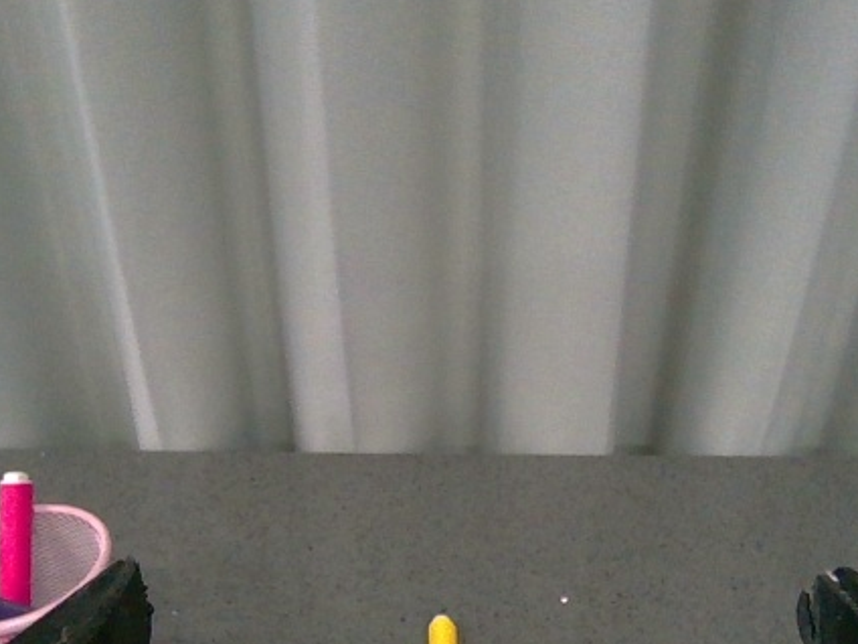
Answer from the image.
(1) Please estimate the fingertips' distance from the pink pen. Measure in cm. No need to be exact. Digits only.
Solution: 35
